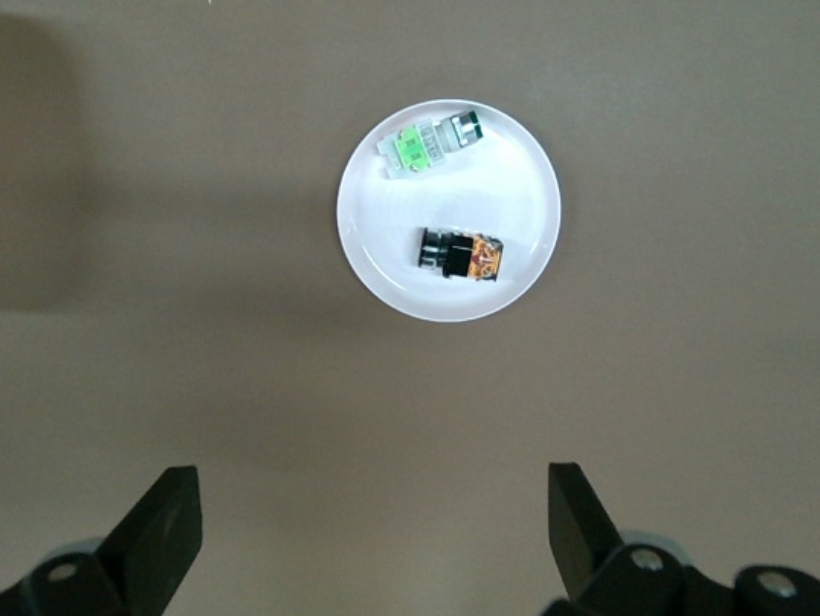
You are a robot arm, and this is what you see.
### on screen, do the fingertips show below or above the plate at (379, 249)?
Below.

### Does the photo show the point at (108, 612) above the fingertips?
No.

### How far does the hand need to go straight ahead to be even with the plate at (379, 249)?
About 352 mm.

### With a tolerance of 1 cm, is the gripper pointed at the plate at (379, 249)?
No.

